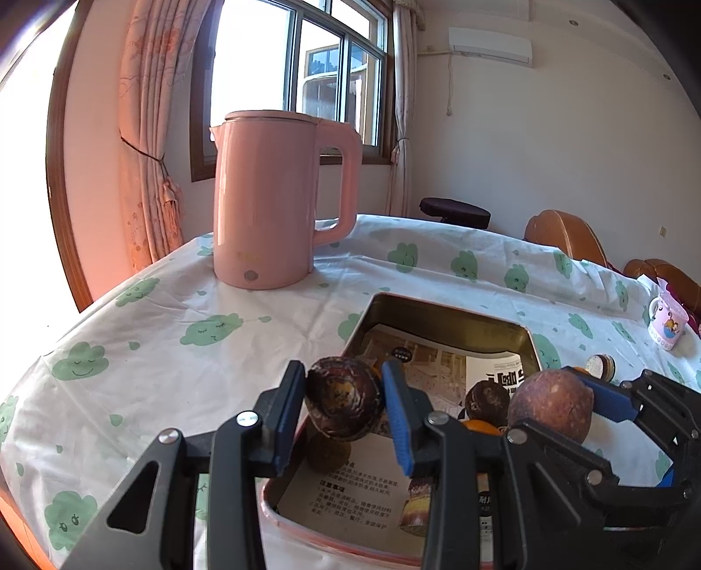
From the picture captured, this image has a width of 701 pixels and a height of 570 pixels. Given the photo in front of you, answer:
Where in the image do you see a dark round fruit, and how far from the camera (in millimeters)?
[486, 397], 162 millimeters

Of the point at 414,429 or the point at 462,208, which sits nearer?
the point at 414,429

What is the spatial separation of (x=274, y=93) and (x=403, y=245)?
1.25 metres

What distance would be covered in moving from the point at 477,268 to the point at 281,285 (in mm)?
287

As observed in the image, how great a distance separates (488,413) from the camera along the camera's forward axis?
0.15 meters

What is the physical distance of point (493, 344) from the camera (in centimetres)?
22.3

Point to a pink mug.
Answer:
(668, 322)

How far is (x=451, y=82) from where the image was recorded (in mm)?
1715

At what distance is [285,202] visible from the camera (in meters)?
0.29

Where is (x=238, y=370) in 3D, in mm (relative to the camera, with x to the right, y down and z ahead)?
(-87, 58, 206)

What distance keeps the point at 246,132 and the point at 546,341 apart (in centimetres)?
41.5

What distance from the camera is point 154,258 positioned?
26.80 inches

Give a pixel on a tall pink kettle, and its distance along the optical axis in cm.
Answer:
(281, 197), 28.5 cm

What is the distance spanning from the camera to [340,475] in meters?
0.14

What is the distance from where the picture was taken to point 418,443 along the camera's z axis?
0.07 meters

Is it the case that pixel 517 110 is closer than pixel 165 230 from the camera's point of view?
No

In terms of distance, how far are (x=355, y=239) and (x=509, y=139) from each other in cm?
238.2

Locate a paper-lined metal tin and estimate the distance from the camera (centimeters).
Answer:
[443, 307], 22.4 centimeters

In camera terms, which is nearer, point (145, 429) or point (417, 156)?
point (145, 429)

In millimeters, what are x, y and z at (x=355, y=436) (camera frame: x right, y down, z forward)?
(6, 60, 107)

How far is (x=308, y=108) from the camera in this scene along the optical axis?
4.221 feet
